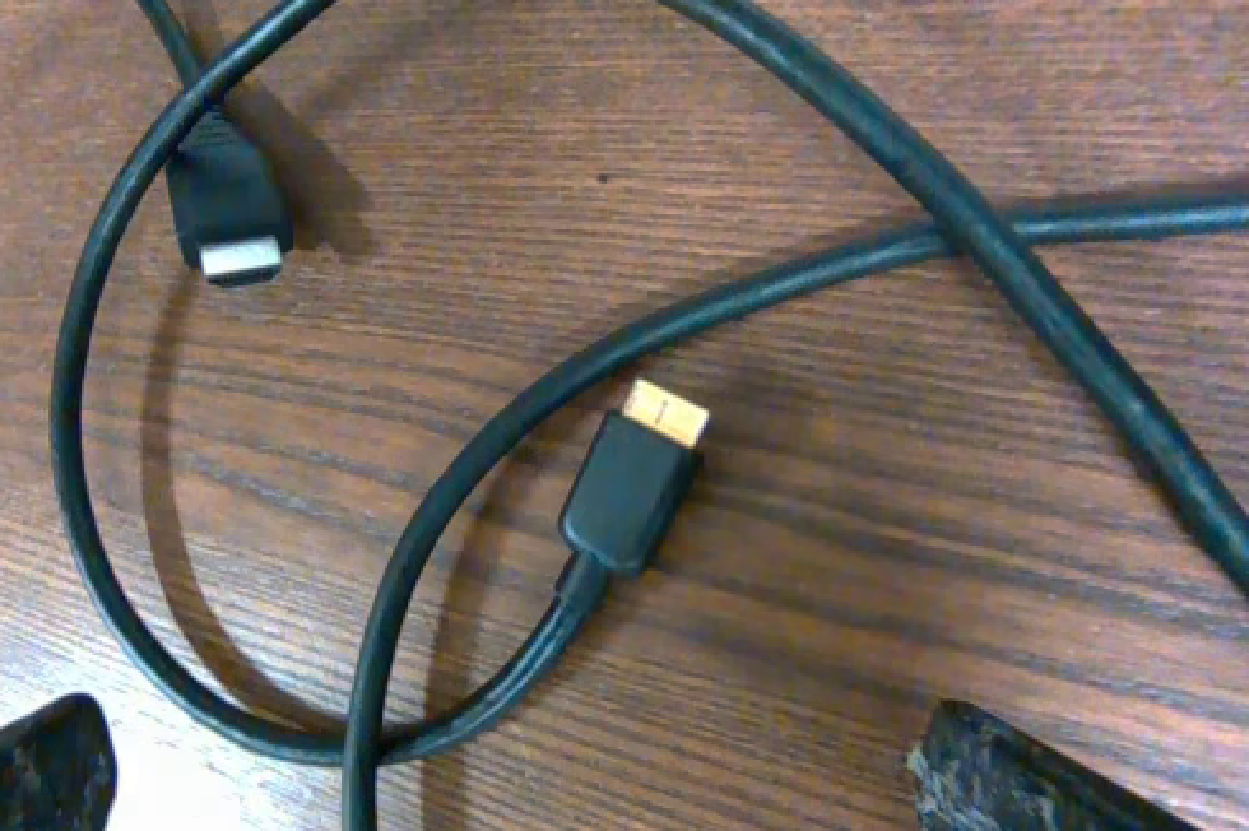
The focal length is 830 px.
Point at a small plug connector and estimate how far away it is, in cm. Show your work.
Pixel: (641, 462)
Edges: (594, 557), (675, 395)
Size in the image = √((675 - 594)² + (557 - 395)²) = 181 px
Actual size ≈ 2.7 cm
Distance from the camera = focal length · actual size / size in the image = 830 · 2.7 / 181 = 12.4 cm
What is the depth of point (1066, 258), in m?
0.12
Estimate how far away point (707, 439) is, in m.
0.13
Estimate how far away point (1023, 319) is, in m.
0.12
